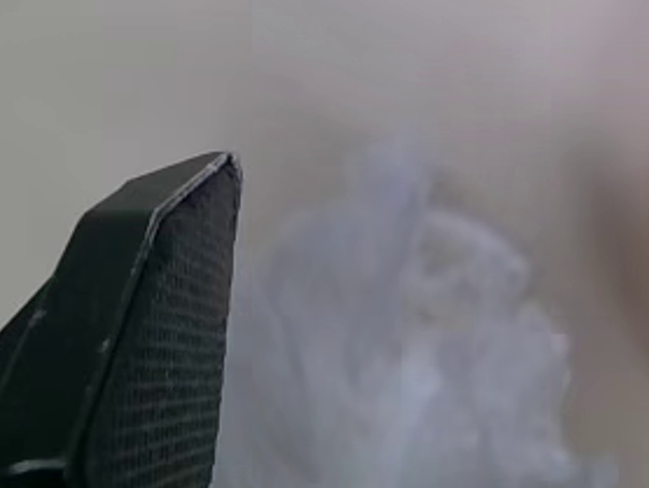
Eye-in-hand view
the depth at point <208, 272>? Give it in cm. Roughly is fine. 9 cm
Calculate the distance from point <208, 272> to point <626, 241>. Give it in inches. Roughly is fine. 5 in
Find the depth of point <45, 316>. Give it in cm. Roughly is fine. 7 cm
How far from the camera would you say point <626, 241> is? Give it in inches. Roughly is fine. 8 in
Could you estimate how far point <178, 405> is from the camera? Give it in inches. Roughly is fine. 3 in
